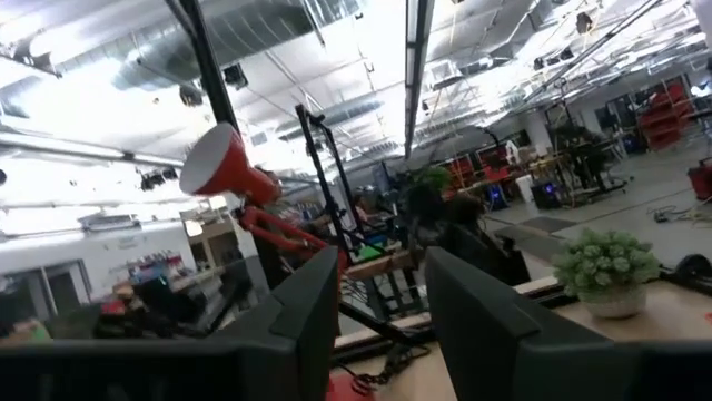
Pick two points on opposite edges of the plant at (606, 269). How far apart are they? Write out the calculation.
Real size ~ 9.1 cm
Edge pixels: (603, 233), (609, 290)
Apparent size = sqrt((609 - 603)**2 + (290 - 233)**2) = 57 px
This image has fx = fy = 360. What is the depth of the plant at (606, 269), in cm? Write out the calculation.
Depth = focal length * real size / apparent size = 360 * 9.1 / 57 = 57.5 cm
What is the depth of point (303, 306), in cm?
6.6
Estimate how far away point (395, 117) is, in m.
5.901
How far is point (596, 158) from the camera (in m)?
5.454
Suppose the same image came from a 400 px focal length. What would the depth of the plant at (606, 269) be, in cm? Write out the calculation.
Depth = focal length * real size / apparent size = 400 * 9.1 / 57 = 63.9 cm
